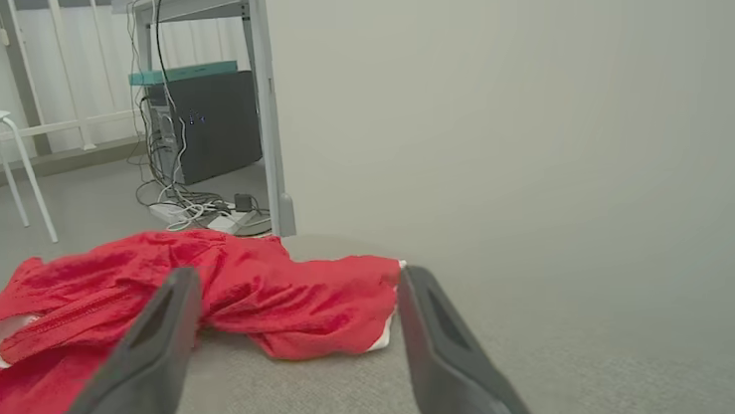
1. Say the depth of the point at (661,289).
About 26.3 in from the camera.
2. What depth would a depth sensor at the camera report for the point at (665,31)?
Estimated at 23.5 in.
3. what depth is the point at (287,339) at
12.6 in.
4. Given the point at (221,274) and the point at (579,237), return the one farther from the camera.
It would be the point at (579,237).
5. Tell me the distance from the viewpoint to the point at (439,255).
34.8 in, roughly.
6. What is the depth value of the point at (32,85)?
Somewhere near 90.4 in.
